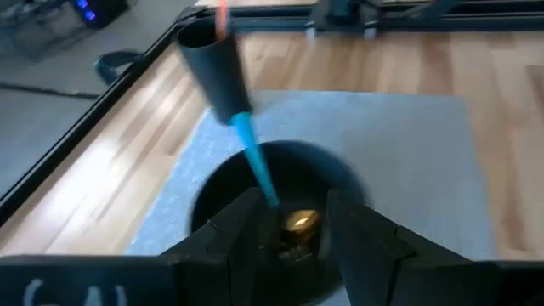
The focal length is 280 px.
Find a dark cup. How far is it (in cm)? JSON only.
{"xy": [210, 54], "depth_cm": 31.0}
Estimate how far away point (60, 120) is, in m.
2.087
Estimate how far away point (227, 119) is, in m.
0.399
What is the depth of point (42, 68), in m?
2.734
